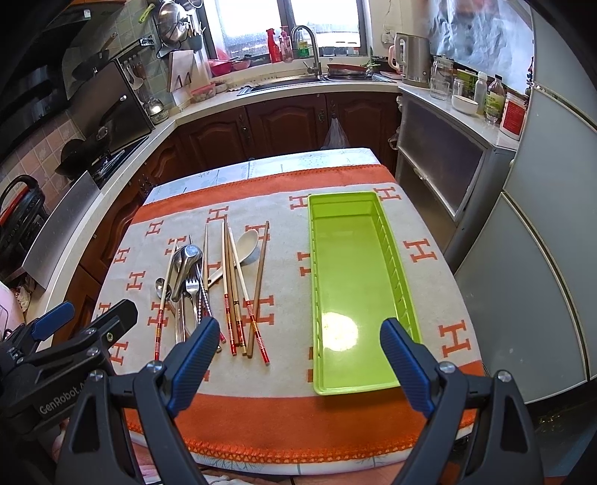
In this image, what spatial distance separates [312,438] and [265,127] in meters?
1.114

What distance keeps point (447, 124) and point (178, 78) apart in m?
1.267

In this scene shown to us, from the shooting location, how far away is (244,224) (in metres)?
0.417

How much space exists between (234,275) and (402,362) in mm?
290

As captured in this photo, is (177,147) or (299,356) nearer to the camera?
(299,356)

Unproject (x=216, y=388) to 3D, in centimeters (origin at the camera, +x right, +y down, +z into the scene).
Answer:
(-10.5, 16.7, 24.0)

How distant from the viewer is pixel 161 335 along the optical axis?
0.962ft

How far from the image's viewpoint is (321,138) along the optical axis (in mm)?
1007

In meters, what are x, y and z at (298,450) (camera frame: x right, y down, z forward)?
(-0.001, 0.215, 0.186)

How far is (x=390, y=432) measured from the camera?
7.23 inches

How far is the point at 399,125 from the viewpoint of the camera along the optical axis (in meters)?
0.942

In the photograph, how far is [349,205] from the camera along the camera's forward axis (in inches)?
14.95

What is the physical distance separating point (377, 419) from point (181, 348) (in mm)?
228

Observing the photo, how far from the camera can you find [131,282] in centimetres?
36.6

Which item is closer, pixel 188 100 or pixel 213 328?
pixel 213 328

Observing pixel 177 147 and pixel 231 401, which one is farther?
pixel 177 147

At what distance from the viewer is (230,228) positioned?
392 millimetres

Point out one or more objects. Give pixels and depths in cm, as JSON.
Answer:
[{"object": "green tray", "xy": [398, 289], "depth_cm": 27.3}]
